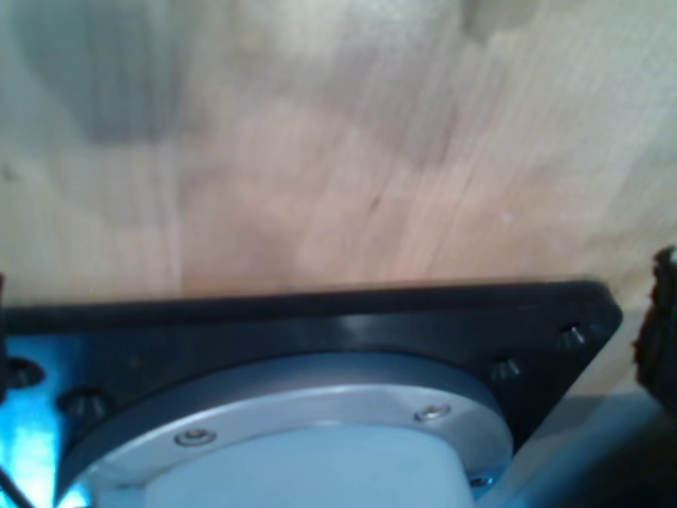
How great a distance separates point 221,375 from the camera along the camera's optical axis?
0.132m

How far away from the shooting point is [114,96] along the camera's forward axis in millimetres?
91

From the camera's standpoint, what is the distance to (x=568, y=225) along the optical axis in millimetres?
134

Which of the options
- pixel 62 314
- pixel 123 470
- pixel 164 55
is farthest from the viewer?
pixel 123 470

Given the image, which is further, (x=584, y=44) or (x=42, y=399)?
(x=42, y=399)

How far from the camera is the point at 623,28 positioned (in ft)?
0.326

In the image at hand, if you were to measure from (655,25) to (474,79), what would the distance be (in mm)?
29

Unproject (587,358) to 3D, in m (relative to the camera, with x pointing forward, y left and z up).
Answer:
(0.167, -0.065, -0.026)

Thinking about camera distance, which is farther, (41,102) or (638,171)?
(638,171)

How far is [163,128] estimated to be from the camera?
0.316 ft

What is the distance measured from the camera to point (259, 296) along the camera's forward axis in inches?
5.16

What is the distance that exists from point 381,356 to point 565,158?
0.055 meters

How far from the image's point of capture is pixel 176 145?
3.90 inches

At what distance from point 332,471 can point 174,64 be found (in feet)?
0.285

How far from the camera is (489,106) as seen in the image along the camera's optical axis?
0.106 meters

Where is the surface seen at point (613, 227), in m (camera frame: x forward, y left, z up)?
(0.137, -0.058, 0.007)

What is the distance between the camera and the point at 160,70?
0.294 feet

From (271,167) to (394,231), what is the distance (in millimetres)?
30

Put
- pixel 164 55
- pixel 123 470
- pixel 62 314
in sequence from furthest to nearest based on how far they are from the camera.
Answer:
pixel 123 470
pixel 62 314
pixel 164 55

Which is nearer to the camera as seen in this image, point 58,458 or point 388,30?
point 388,30

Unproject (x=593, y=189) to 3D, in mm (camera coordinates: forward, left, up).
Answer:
(127, -50, 13)

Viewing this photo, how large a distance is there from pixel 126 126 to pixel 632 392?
17.5cm

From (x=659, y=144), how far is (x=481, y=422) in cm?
7.8
